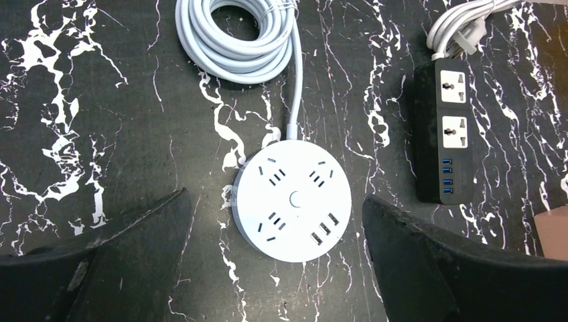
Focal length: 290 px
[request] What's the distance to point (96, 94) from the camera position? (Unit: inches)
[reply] 9.8
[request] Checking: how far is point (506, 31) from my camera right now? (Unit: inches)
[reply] 16.6
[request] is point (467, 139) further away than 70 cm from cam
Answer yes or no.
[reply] No
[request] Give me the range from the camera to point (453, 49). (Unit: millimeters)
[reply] 356
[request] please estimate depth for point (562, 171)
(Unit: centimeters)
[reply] 41.2
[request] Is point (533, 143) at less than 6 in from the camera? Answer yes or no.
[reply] No
